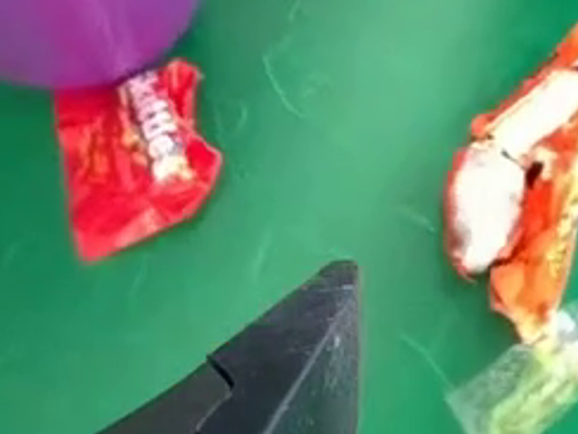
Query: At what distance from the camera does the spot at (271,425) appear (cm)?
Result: That's 6.6cm.
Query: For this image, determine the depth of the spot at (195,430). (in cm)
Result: The depth is 6.6cm.
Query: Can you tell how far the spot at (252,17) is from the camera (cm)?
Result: Depth: 38.3cm.
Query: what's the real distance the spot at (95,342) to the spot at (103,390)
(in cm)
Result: About 1.9cm.
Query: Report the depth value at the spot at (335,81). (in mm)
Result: Roughly 368mm from the viewpoint.
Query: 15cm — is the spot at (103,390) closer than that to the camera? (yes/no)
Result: no
